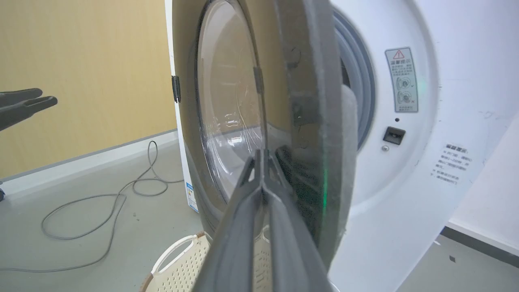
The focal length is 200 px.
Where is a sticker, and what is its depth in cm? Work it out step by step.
Location: (399, 56)
Endpoints: (398, 49), (408, 112)
Size in pixels = √((408 − 398)² + (112 − 49)²) = 64 px
Real size ≈ 8.1 cm
Distance from the camera = focal length × real size / size in pixels = 200 × 8.1 / 64 = 25.3 cm
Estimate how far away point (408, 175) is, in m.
0.266
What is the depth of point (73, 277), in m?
0.505
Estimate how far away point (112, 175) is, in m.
0.913
